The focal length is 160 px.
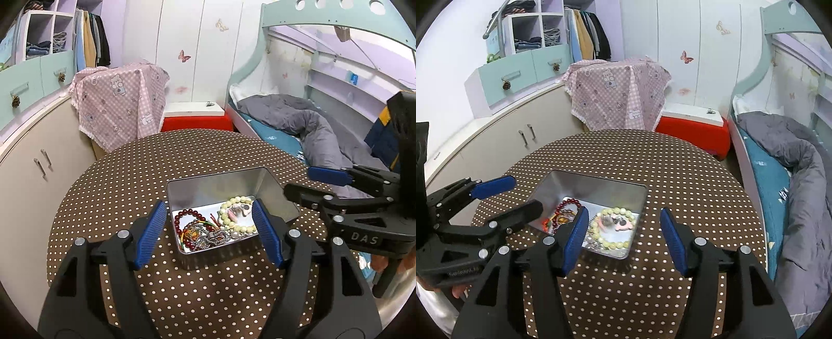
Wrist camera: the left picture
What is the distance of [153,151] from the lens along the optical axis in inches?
13.26

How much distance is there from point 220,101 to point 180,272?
1.714 metres

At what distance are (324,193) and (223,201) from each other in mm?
158

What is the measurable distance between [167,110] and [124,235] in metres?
1.412

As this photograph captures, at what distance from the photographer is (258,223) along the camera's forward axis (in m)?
0.097

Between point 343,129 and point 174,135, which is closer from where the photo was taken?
point 174,135

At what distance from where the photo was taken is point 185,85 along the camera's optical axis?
1481 millimetres

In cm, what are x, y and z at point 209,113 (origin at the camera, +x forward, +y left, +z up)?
(141.6, -1.2, 43.5)

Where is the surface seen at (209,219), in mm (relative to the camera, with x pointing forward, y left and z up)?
(220, -1, -82)

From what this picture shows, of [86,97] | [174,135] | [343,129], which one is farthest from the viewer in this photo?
[343,129]

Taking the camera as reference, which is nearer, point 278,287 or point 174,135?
point 278,287

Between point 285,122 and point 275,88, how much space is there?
0.826 m

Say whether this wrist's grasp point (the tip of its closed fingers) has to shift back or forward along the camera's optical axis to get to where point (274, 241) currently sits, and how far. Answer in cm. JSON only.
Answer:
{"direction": "back", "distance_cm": 6.2}

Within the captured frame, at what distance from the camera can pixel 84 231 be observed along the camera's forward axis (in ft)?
0.551

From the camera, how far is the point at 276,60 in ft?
4.745

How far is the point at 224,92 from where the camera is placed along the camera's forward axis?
1.620 m

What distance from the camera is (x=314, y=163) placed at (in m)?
0.724

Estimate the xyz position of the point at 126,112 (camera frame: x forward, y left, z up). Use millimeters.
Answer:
(823, 482, 287)

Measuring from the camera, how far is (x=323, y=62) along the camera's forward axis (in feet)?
4.424

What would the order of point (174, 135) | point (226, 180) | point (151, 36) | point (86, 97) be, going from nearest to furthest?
point (226, 180) → point (174, 135) → point (86, 97) → point (151, 36)

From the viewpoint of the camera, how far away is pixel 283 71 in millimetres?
1535

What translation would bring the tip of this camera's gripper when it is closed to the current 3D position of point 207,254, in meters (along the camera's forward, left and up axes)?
(-0.001, 0.001, -0.050)

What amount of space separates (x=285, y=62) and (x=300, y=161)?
5.686 feet

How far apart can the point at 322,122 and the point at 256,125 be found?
511mm

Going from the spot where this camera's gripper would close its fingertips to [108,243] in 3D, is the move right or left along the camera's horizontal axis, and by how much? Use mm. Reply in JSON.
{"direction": "left", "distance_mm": 49}

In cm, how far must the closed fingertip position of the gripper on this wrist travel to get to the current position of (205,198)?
9.7
